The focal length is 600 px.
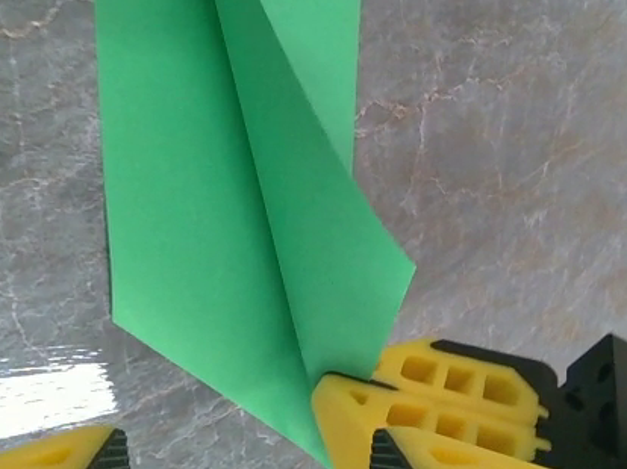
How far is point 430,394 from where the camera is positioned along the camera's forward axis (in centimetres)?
18.5

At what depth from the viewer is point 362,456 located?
0.176 meters

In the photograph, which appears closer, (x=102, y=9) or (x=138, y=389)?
(x=102, y=9)

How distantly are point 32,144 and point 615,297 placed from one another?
1.793 feet

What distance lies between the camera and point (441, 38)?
235 mm

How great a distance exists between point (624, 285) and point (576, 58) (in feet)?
0.992

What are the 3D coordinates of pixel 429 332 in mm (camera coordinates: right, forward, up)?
(56, 300, -48)

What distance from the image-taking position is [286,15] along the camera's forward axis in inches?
6.72

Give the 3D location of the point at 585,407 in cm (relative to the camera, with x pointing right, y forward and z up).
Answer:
(8.4, 19.6, -5.4)

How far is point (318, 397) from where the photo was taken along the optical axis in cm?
19.5

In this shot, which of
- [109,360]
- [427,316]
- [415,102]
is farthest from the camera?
[427,316]

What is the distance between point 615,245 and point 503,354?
35.9cm

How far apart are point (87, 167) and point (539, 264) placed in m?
0.318

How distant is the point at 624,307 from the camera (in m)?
0.594

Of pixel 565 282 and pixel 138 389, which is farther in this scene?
pixel 565 282

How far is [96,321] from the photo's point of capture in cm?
15.1

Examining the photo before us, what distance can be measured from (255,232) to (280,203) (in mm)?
21

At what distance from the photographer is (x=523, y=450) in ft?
0.561

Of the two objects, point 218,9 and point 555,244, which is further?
point 555,244

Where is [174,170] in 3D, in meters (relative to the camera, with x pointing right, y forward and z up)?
(-0.037, 0.156, 0.017)

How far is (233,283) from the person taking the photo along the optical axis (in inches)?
7.26

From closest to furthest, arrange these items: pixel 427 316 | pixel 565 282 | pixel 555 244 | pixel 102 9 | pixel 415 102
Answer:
pixel 102 9 → pixel 415 102 → pixel 427 316 → pixel 555 244 → pixel 565 282

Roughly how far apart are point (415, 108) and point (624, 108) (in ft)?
0.836
